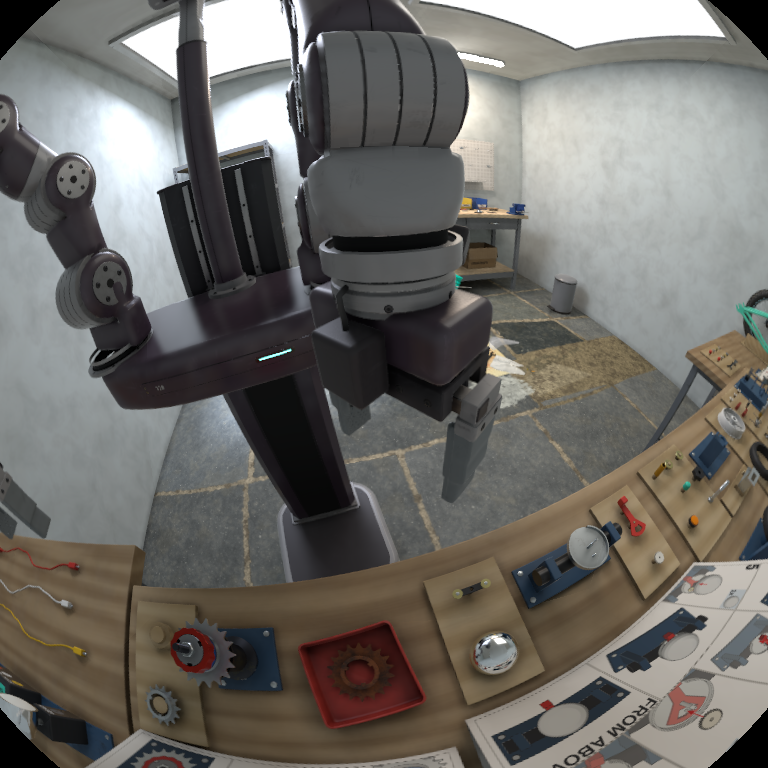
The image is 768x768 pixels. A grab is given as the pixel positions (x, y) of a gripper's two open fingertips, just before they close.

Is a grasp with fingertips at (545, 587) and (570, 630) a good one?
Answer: No

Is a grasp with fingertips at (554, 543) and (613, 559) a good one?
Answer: Yes

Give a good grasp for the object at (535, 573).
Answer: [[561, 540], [601, 571]]

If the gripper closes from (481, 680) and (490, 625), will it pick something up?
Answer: Yes

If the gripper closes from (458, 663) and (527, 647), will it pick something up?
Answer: Yes

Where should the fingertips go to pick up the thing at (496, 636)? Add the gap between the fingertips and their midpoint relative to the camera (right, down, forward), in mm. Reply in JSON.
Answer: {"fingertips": [[492, 682], [493, 623]], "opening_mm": 77, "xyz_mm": [126, 310, 235]}

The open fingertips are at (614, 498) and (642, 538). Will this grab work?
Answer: Yes

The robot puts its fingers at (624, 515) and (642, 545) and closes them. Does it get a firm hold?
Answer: No

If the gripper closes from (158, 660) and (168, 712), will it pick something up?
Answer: No

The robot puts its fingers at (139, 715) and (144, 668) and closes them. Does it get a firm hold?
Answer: No

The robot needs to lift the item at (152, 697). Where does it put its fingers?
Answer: [[160, 678], [174, 730]]

